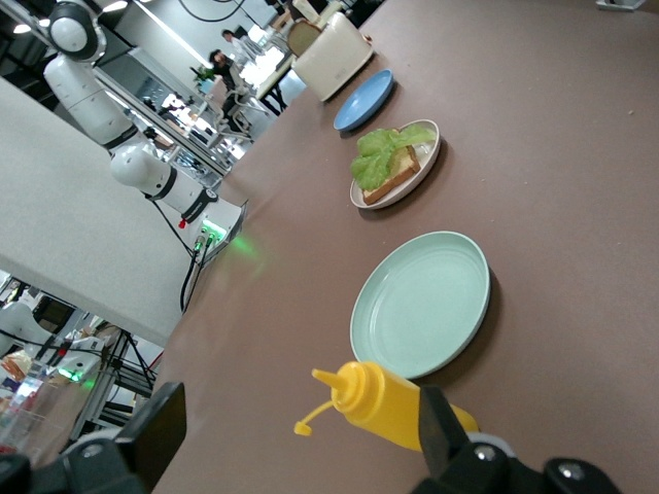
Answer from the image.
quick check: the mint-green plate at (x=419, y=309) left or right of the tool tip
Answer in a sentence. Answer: In the photo, the mint-green plate at (x=419, y=309) is found to the right of the gripper.
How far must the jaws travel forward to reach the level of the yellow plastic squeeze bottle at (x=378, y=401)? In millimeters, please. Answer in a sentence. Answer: Along the gripper's pointing direction, the yellow plastic squeeze bottle at (x=378, y=401) lies ahead of the fingertips by 108mm.
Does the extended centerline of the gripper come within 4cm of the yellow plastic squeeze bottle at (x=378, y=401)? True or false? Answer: False.
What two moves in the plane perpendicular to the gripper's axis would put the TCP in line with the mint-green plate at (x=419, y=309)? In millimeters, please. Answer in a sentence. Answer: The in-plane displacement from the gripper axis to the mint-green plate at (x=419, y=309) amounts to 120mm right and 50mm down.
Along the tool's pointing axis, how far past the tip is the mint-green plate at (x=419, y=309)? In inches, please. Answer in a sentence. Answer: In the pointing direction, the distance still to close between the jaws and the mint-green plate at (x=419, y=309) is 12.4in.
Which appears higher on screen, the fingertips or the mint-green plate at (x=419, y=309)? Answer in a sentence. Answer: The mint-green plate at (x=419, y=309) is higher in the picture.
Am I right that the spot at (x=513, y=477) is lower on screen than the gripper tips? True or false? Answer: True.
